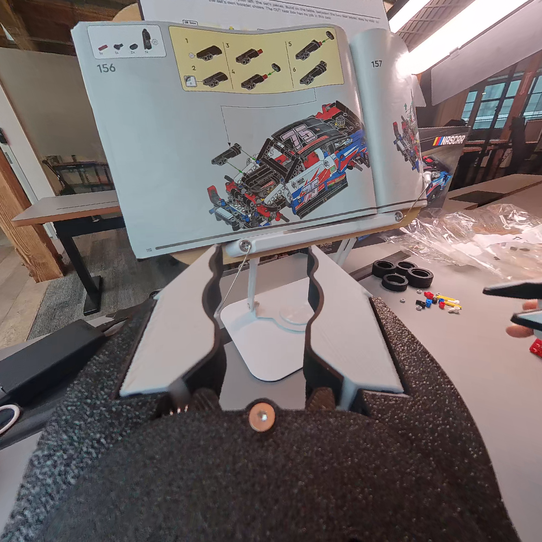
Query: i need the depth for the surface at column 0, row 493
Roughly is fine.
Result: Approx. 19 cm.
Query: how far away is the surface at column 144, row 451 from the camera in this shot
Roughly is fine.
Result: Approx. 5 cm.
Query: Give me the range from the camera to the open instruction booklet at column 234, row 132. Roughly is fine.
Result: Approx. 21 cm.
Query: Is the gap between the camera and the surface at column 308, row 47 smaller than 11 cm? (yes/no)
Result: No.
